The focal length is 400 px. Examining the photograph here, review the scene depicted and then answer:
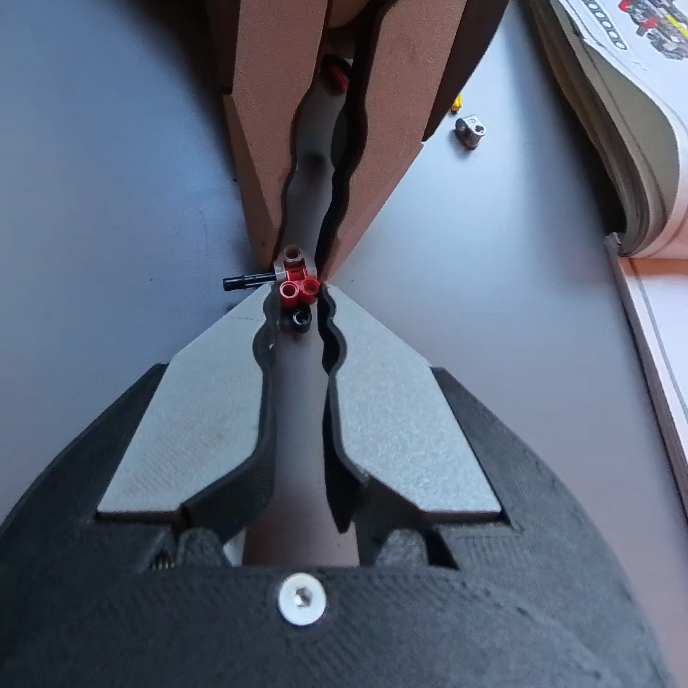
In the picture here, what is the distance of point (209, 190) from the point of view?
168mm

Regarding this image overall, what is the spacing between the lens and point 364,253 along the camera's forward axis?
0.573ft

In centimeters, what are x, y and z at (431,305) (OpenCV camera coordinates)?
(3.6, -1.7, 17.4)

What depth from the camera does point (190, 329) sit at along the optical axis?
15.1 cm

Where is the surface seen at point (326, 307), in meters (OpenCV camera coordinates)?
(-0.006, -0.011, 0.123)

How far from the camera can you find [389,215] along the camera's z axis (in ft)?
0.597

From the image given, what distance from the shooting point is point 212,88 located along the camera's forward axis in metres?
0.182

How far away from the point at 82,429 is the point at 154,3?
0.216 metres

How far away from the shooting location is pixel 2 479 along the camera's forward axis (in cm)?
12.5

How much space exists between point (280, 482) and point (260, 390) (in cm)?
6.9

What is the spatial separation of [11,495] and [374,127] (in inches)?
6.83

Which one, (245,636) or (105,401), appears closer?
(245,636)

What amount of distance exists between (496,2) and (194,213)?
0.420ft

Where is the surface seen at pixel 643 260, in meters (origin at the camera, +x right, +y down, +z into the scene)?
(0.135, -0.038, 0.195)

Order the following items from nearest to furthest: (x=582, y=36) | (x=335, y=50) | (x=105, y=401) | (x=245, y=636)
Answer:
(x=245, y=636), (x=105, y=401), (x=335, y=50), (x=582, y=36)

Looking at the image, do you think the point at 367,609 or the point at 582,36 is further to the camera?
the point at 582,36

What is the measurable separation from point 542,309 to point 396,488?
14.3 cm

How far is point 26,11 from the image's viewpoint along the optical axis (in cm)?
17.4

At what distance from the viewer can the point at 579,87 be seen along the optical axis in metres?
0.207

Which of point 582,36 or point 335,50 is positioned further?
point 582,36

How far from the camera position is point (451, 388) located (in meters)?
0.093

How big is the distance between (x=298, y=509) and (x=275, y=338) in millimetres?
63

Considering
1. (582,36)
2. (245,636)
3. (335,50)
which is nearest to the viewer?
(245,636)
